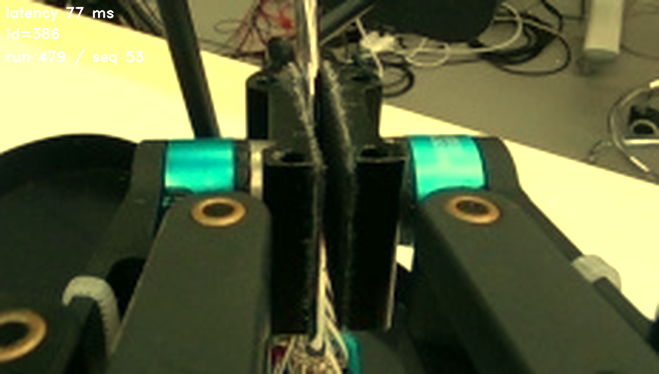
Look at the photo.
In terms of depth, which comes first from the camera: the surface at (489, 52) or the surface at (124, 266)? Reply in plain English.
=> In the comparison between the surface at (489, 52) and the surface at (124, 266), the closer to the camera is the surface at (124, 266).
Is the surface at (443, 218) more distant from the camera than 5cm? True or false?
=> true
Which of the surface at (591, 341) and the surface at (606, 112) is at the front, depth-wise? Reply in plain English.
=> Of the surface at (591, 341) and the surface at (606, 112), the one in front from the camera's view is the surface at (591, 341).
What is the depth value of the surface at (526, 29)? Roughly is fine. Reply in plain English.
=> From where the picture was taken, the surface at (526, 29) is about 159cm away.
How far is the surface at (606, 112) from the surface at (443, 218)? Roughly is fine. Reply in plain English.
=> The direct distance between the surface at (606, 112) and the surface at (443, 218) works out to 140cm.
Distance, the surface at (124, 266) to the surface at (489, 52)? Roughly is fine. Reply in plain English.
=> The distance of the surface at (124, 266) from the surface at (489, 52) is about 154cm.
